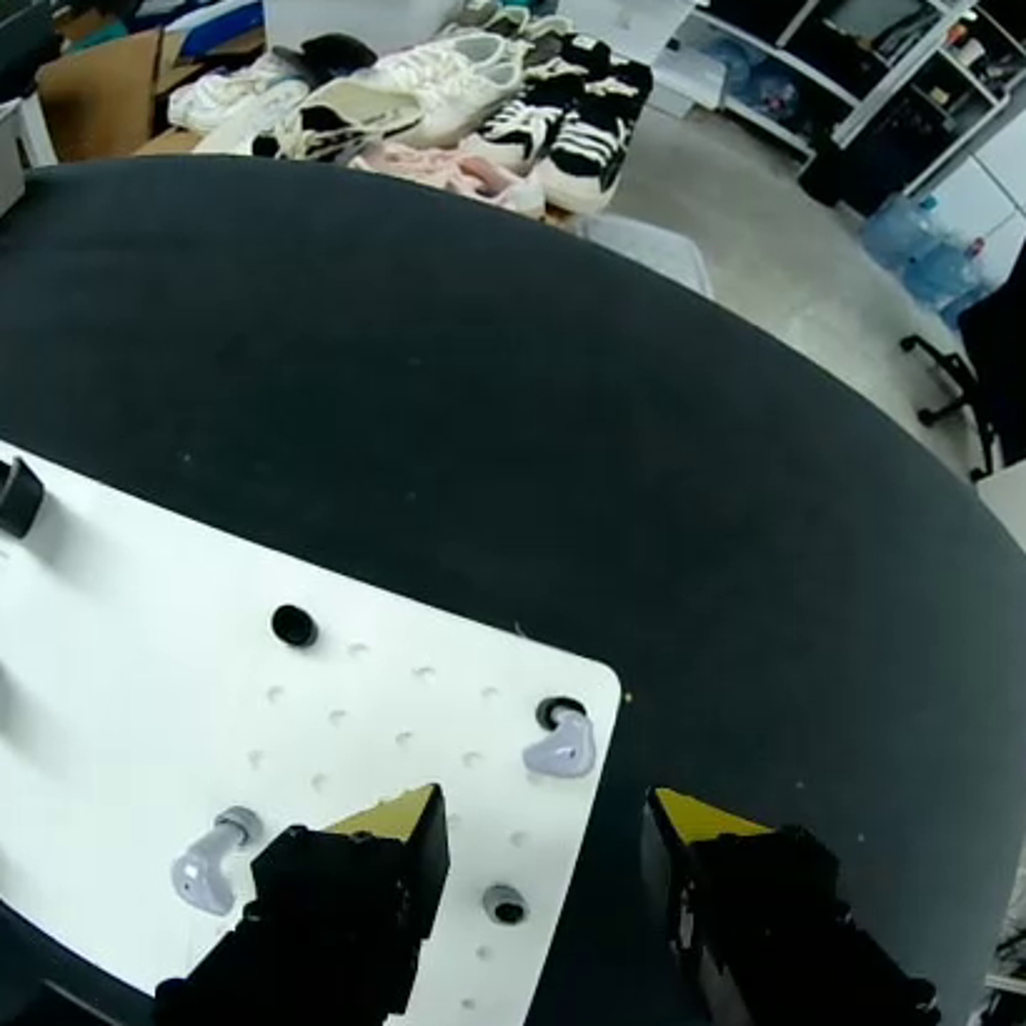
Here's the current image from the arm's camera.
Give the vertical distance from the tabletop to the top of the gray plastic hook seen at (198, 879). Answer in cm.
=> 4.0 cm
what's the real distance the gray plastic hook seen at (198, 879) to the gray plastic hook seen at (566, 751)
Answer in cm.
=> 9.8 cm
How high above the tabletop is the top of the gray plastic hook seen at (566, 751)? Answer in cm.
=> 4.0 cm
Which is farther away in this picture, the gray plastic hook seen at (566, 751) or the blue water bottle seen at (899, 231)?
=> the blue water bottle
